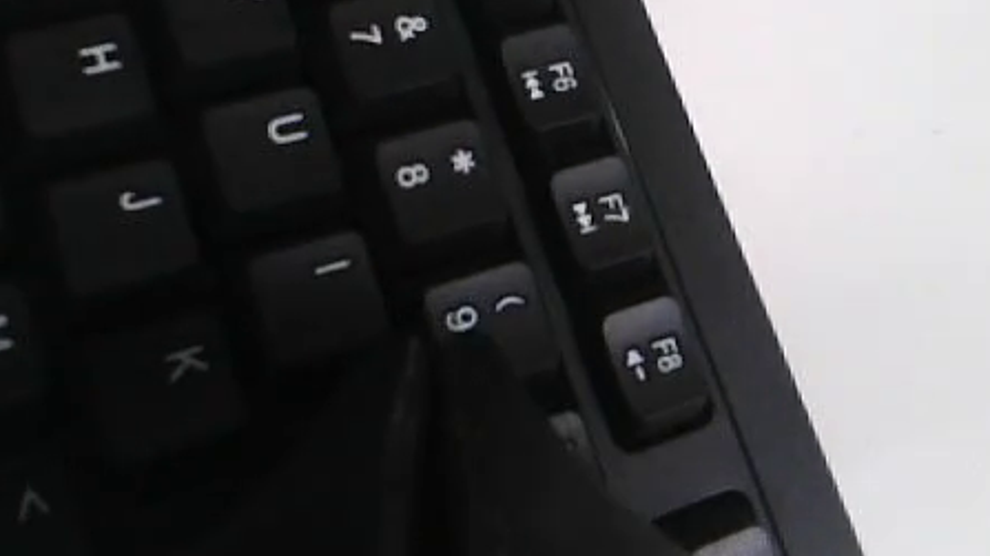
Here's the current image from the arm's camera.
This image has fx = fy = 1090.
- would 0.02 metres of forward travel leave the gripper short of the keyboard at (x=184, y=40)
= Yes.
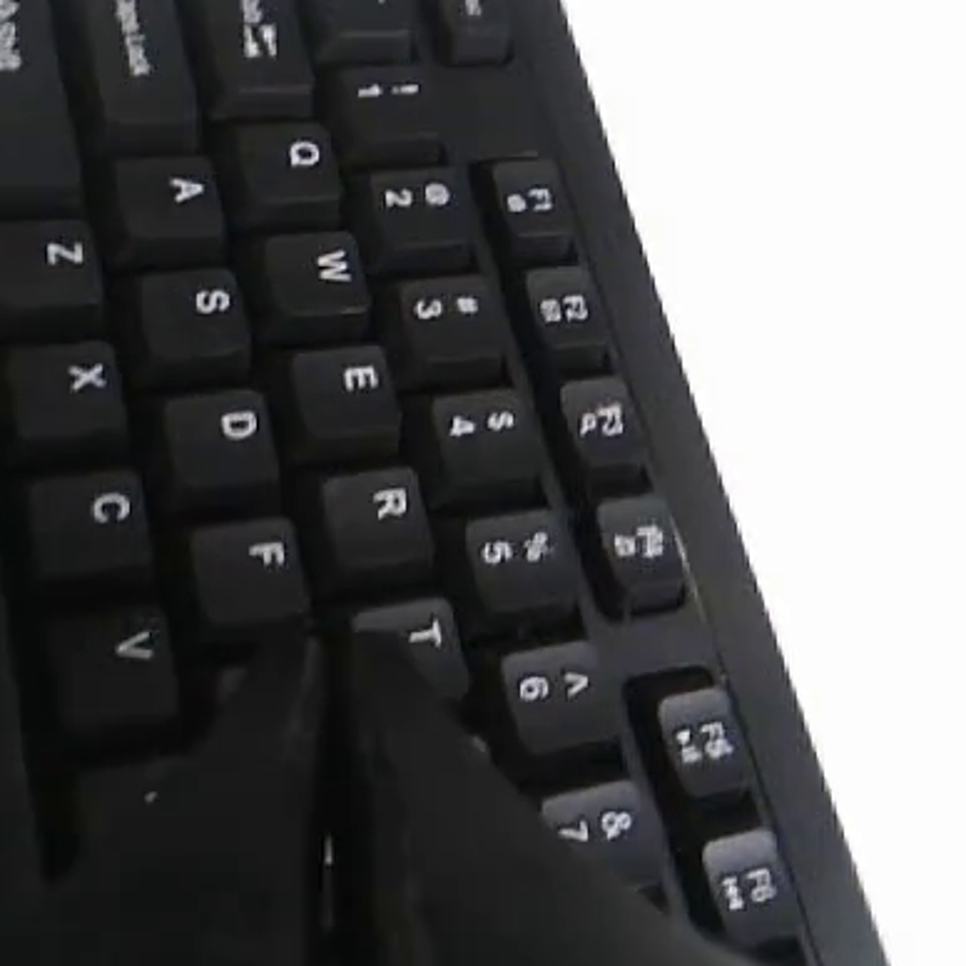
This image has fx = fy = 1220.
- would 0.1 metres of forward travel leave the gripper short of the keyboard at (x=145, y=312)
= No.
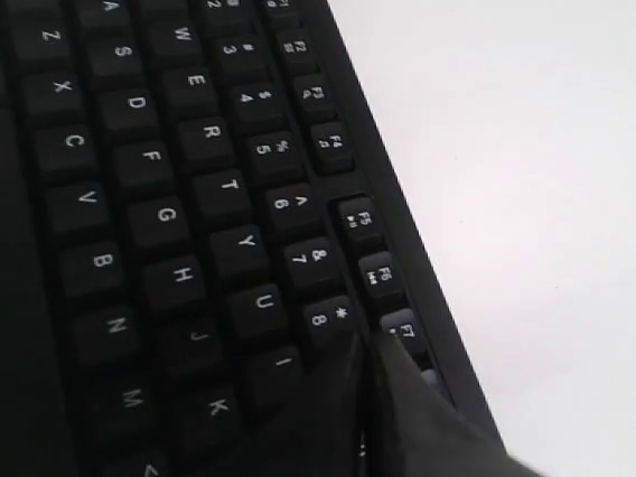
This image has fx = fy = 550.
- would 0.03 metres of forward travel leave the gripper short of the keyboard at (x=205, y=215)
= Yes.
